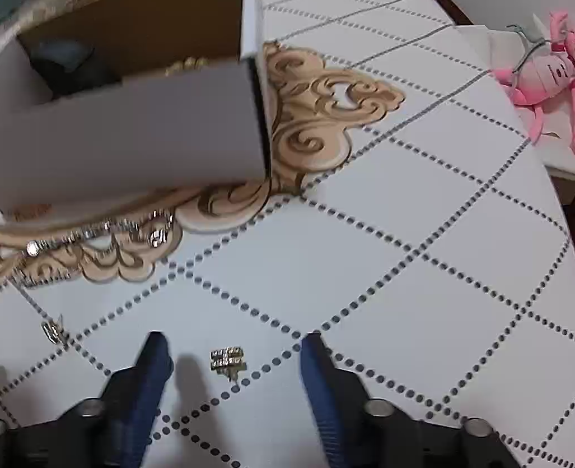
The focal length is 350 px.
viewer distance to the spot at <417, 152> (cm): 17.5
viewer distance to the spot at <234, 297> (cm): 14.2
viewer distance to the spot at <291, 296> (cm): 14.1
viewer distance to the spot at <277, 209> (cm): 16.0
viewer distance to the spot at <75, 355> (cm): 12.9
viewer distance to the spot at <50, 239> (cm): 15.8
